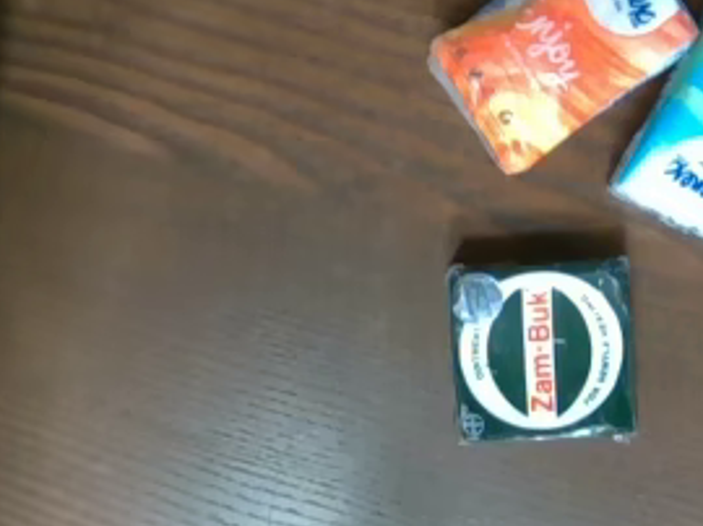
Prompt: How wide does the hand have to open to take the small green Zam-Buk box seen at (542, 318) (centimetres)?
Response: 6.0cm

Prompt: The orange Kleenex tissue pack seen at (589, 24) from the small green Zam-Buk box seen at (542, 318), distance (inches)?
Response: 3.8in

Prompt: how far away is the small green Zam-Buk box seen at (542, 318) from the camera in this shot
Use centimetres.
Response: 29.2cm

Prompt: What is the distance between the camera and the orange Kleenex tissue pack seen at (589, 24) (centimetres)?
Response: 27.0cm

